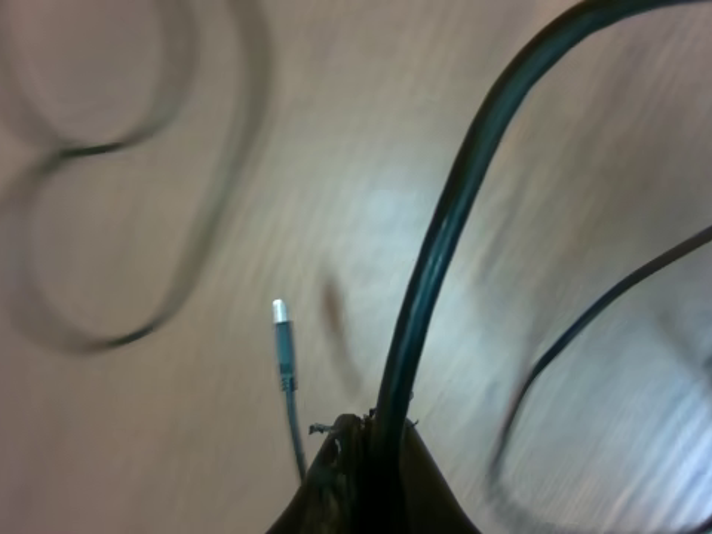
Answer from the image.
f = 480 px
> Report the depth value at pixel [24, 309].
36.3 centimeters
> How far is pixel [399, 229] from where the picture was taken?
28.3 centimeters
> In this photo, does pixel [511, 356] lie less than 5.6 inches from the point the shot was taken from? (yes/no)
no
